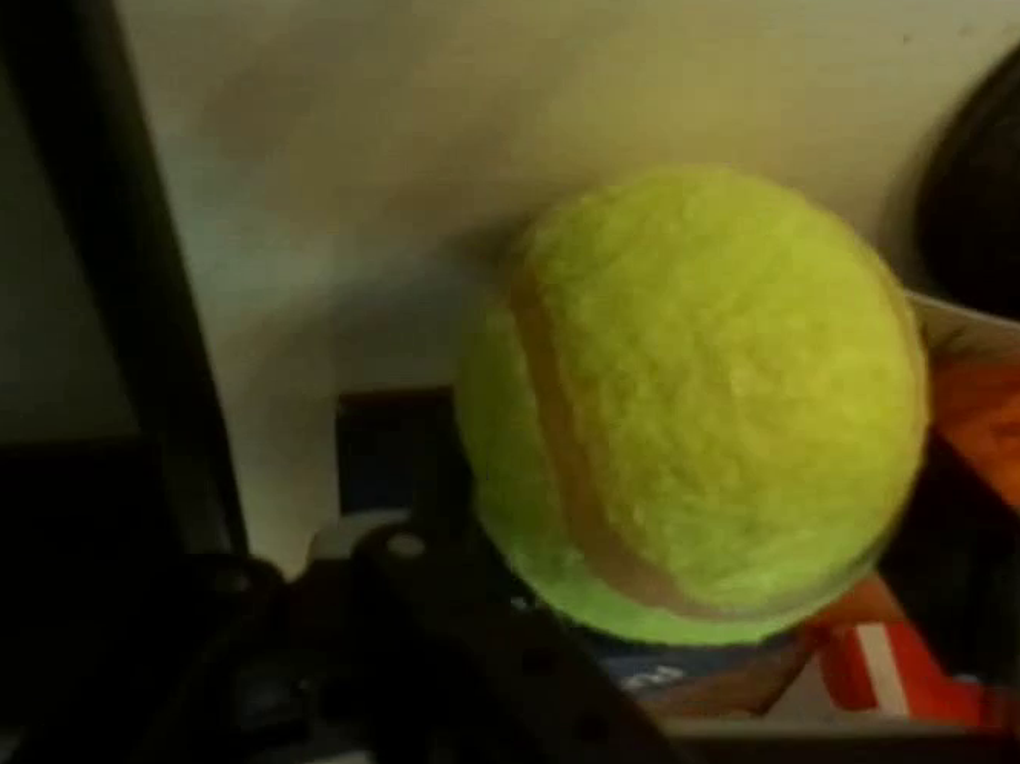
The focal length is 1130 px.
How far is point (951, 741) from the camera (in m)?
0.096
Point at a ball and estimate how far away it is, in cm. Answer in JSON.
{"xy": [689, 379], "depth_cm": 12.8}
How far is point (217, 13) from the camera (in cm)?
12.2
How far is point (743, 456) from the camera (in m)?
0.126
